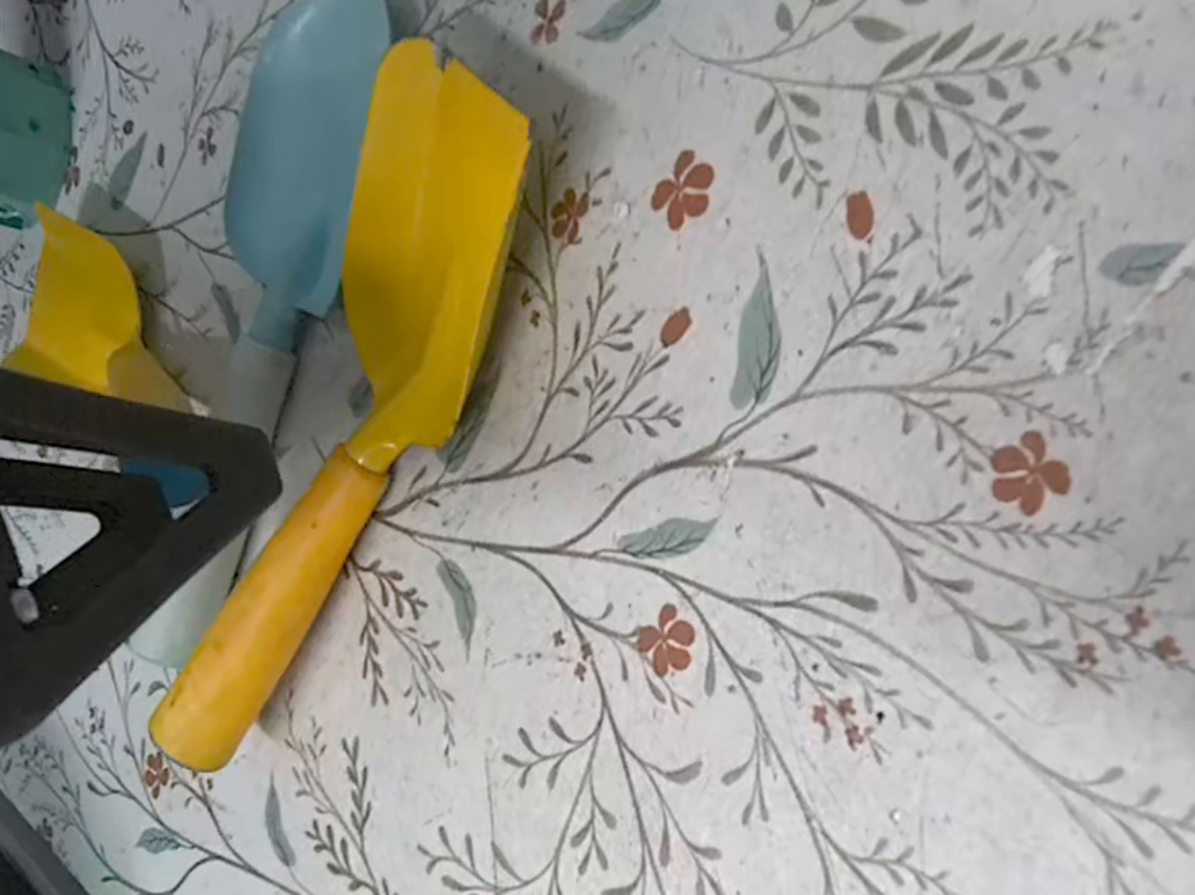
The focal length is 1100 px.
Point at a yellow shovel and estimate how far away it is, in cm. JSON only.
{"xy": [450, 144], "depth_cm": 26.6}
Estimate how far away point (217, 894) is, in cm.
36.0
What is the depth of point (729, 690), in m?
0.239
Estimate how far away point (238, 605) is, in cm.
32.2
